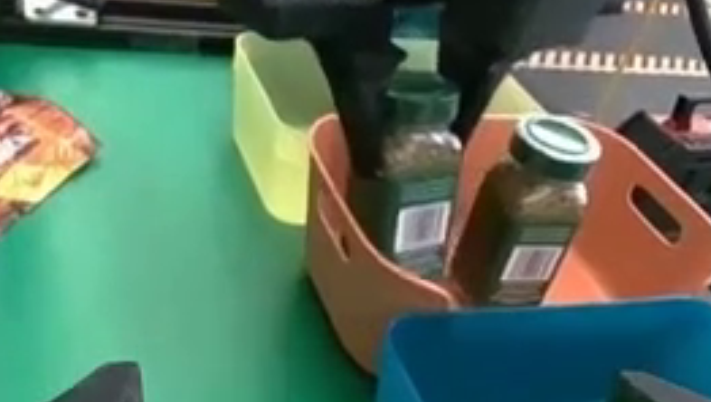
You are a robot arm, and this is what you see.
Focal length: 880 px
> Along the optical axis, what's the offset from point [408, 12] to point [709, 196] (inches)? Roughly is fine.
65 inches
> Relative to the camera, is point [123, 191] nearer than point [213, 69]?
yes
> How far off is point [449, 137] from whoever took this picture (inches)? Roughly is fine.
16 inches
